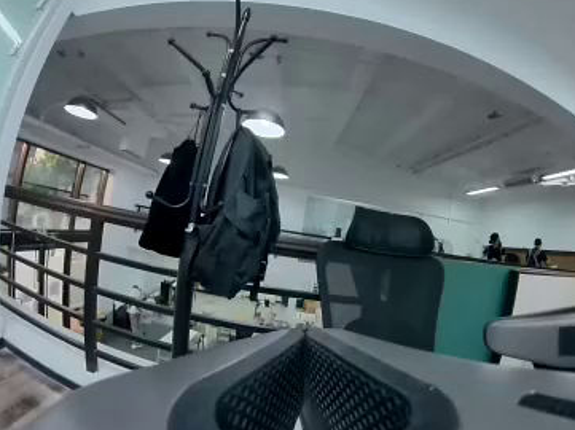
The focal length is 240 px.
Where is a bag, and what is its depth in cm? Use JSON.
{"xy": [238, 239], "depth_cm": 51.8}
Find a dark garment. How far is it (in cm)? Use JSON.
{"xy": [164, 228], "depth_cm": 59.5}
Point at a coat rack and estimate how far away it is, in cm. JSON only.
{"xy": [220, 91], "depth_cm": 63.5}
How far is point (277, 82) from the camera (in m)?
3.595
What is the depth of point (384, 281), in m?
0.811
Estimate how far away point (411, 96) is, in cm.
347.8
